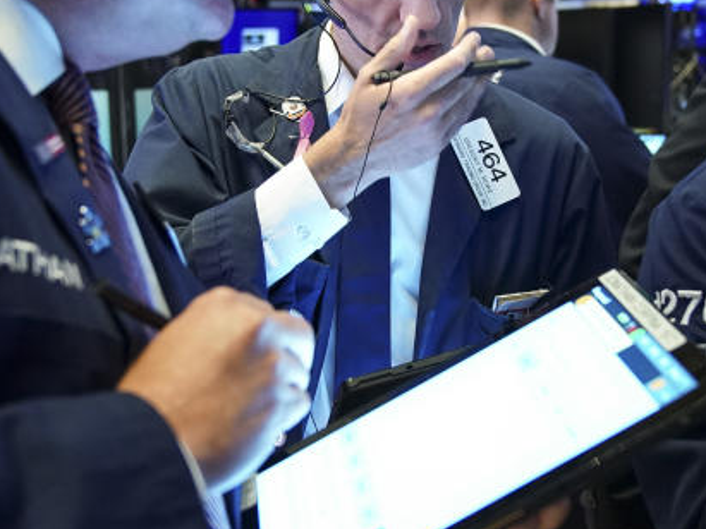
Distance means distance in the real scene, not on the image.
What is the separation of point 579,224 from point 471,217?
17 cm

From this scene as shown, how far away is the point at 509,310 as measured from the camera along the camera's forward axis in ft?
5.36

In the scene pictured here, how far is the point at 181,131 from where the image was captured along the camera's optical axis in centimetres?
185

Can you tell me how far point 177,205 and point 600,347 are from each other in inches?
35.4

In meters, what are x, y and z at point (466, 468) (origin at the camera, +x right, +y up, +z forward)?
(0.10, -0.18, 1.02)

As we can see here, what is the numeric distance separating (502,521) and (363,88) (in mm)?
779

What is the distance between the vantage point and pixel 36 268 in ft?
2.79

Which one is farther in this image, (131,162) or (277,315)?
(131,162)

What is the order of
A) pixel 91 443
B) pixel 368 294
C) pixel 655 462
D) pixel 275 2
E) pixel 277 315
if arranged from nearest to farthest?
pixel 91 443 < pixel 277 315 < pixel 655 462 < pixel 368 294 < pixel 275 2

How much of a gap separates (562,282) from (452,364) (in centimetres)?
62

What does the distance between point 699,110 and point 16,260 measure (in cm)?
161

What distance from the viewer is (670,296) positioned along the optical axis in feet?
4.06

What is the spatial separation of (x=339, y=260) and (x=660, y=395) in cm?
86

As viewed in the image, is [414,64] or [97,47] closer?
[97,47]

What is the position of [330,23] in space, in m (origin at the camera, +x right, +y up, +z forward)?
(-0.04, 0.41, 1.91)

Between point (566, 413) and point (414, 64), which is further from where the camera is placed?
point (414, 64)

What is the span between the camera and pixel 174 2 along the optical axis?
1.04 m

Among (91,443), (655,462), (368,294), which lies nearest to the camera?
(91,443)

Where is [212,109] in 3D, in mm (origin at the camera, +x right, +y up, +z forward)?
(-226, 253, 1852)

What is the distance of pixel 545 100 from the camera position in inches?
101

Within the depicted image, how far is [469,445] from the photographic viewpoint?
3.43 feet

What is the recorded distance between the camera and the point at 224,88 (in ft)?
6.18

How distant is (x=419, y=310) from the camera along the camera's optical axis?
5.69ft
